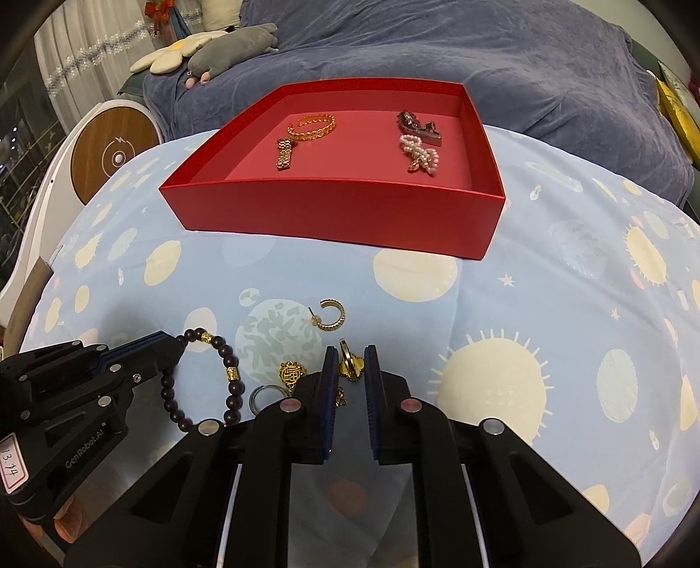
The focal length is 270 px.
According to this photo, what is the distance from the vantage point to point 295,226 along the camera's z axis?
0.170 meters

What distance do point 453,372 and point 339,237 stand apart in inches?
4.13

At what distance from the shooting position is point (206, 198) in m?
0.165

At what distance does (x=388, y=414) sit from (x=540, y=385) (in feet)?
0.307

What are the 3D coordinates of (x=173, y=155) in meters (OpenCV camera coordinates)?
(-0.286, -0.207, 0.329)

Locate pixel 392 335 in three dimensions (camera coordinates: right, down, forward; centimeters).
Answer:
(2.2, 2.6, 13.6)

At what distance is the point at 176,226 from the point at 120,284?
79mm

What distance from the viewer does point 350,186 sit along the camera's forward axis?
5.24 inches

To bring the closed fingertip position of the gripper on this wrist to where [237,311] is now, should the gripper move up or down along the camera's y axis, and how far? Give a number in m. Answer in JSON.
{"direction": "up", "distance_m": 0.020}

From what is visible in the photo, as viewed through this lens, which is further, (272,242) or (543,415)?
(272,242)

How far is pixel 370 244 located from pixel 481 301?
0.251ft

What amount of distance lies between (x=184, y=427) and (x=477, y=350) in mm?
164

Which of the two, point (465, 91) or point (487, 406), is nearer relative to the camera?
point (487, 406)

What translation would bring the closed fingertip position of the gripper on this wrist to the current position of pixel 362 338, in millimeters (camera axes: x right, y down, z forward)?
(5, -8, 8)

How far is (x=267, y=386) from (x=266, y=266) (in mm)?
78

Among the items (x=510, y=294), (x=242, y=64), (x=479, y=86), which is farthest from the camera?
(x=242, y=64)

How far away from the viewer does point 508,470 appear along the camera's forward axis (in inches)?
1.83

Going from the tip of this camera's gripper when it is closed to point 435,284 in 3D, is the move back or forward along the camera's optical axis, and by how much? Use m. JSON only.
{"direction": "forward", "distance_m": 0.020}

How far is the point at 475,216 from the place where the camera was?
127 millimetres

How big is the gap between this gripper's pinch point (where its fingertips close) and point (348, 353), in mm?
4

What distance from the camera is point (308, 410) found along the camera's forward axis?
79mm

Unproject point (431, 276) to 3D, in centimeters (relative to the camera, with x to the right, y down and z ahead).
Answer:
(4.7, -0.5, 15.2)

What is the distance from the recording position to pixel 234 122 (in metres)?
0.229

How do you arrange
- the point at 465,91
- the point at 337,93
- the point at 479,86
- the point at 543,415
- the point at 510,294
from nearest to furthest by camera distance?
the point at 543,415 → the point at 510,294 → the point at 465,91 → the point at 337,93 → the point at 479,86

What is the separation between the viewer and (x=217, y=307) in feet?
0.516

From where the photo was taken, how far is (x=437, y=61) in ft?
1.706

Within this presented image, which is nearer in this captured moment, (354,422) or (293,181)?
(354,422)
